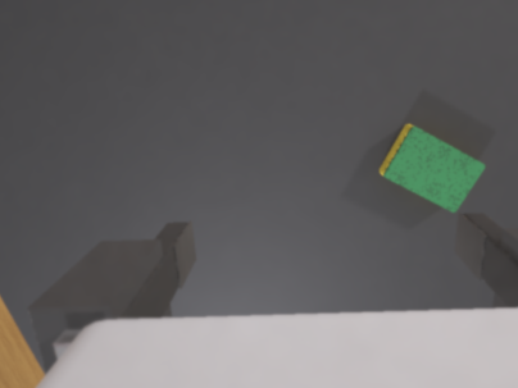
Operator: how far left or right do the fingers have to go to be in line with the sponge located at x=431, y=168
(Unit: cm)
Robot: 14.0 cm right, approximately.
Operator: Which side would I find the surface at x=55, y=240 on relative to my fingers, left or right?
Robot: Looks like left.
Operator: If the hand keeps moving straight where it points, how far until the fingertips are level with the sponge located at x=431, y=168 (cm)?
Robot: 28.8 cm along the approach axis.
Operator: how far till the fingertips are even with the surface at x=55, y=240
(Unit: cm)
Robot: The surface at x=55, y=240 is 29.9 cm ahead.
